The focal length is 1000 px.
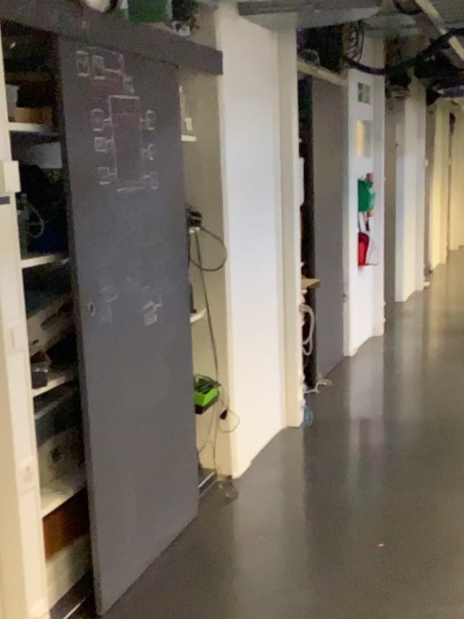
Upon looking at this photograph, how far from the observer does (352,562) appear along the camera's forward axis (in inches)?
148

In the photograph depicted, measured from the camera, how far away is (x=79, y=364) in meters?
3.25

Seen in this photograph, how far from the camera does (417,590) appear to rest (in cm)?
347

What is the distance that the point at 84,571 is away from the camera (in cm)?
350

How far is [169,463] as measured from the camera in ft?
13.1

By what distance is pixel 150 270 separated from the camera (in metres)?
3.81

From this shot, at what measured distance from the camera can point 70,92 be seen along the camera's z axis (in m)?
3.11

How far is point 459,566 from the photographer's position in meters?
3.66

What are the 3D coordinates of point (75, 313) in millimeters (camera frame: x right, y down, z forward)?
(-509, 14, 3266)

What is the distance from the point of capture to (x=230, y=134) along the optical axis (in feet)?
15.4
